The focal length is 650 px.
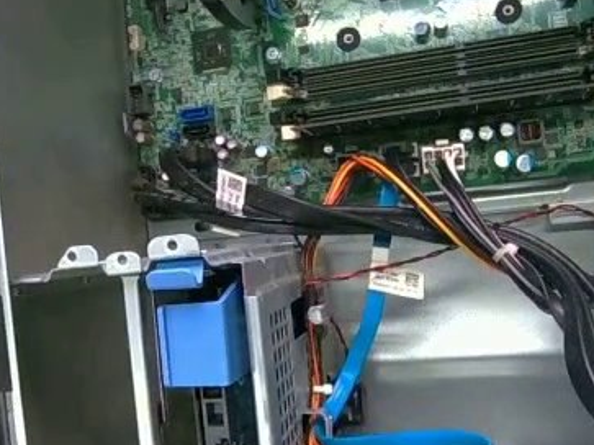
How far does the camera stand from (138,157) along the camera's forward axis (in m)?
0.353

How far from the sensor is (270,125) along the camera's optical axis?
0.321m

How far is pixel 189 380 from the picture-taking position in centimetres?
20.0

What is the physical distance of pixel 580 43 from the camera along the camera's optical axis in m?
0.301

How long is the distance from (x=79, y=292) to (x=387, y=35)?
19.2cm

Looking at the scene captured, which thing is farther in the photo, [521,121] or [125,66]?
[125,66]

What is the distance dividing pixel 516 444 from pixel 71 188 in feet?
0.822

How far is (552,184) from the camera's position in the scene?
12.39 inches

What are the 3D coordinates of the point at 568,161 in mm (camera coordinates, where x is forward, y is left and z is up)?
(310, -125, 28)

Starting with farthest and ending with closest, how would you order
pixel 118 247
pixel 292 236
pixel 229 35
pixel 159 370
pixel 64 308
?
1. pixel 229 35
2. pixel 118 247
3. pixel 292 236
4. pixel 64 308
5. pixel 159 370

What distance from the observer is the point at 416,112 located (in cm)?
30.7

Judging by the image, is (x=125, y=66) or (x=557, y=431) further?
(x=125, y=66)

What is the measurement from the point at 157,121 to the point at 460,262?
0.579ft

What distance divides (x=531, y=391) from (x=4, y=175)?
0.265m

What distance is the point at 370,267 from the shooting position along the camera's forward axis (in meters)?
0.282

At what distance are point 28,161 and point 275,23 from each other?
0.520 feet

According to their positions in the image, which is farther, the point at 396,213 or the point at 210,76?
the point at 210,76

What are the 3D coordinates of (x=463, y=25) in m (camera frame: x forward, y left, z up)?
(0.319, -0.079, 0.094)

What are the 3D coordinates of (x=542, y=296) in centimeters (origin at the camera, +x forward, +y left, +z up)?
(25.5, -9.4, -2.9)

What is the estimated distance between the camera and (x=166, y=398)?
0.207 meters

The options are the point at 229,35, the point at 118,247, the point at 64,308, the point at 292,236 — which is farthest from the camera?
the point at 229,35

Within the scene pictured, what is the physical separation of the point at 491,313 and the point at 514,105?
4.08 inches

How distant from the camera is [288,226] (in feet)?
0.908
